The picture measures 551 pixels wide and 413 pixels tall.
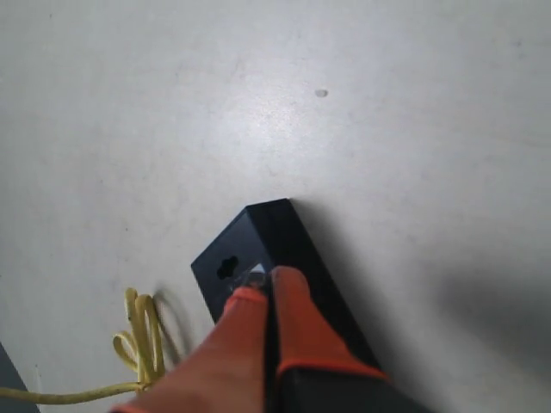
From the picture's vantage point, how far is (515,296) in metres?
0.115

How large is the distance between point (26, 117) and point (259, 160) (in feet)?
1.149

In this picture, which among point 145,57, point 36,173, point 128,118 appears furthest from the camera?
point 36,173

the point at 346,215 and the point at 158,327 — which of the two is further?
the point at 158,327

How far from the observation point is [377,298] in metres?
0.146

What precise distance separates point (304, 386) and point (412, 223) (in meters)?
0.081

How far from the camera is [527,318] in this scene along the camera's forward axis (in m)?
0.113

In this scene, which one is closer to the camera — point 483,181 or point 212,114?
point 483,181

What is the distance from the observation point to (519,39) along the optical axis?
0.107m

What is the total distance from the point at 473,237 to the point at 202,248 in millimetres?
138

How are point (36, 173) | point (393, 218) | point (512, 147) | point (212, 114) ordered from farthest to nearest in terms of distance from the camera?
point (36, 173), point (212, 114), point (393, 218), point (512, 147)

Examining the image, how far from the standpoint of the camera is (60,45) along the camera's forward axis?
33.9 cm

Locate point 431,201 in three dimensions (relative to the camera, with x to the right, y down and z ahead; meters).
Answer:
(0.047, 0.004, 0.128)

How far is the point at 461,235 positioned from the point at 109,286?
27.2 cm

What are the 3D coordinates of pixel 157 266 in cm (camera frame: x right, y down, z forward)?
(-7.2, 4.7, 26.1)

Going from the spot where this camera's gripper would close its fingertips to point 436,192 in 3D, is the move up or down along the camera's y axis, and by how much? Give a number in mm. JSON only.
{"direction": "up", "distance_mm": 31}

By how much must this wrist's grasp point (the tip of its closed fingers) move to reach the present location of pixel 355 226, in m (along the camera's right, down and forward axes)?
(0.029, -0.019, 0.029)

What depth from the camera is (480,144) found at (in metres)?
0.116

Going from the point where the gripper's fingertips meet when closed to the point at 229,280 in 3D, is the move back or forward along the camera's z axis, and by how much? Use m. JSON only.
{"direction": "forward", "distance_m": 0.044}

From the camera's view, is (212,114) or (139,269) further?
(139,269)

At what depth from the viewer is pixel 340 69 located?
146mm

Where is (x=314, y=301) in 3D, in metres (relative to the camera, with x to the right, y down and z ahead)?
(0.014, 0.038, 0.145)

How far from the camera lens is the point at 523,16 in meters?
0.105

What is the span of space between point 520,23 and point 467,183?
43 millimetres

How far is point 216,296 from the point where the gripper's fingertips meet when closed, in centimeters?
5.8

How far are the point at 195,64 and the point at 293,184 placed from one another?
0.276 ft

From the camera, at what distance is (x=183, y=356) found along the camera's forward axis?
0.250 meters
